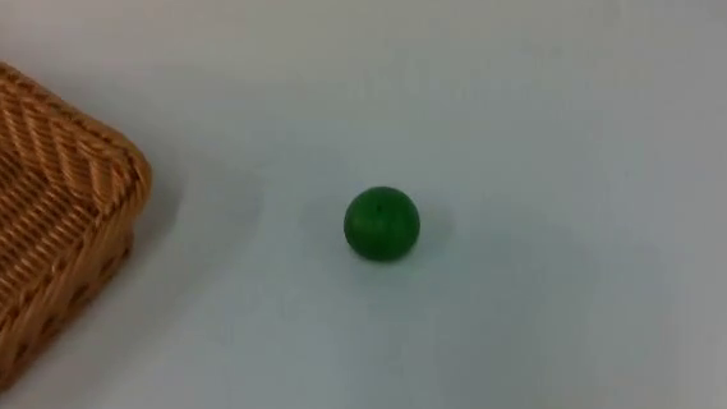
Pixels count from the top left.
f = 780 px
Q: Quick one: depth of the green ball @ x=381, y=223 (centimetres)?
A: approx. 44.0 centimetres
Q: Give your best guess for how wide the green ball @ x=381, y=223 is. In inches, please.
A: approx. 1.7 inches
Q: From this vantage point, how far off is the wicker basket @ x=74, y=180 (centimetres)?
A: approx. 47.1 centimetres
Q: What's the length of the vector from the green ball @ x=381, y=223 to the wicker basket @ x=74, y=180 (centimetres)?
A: approx. 18.9 centimetres
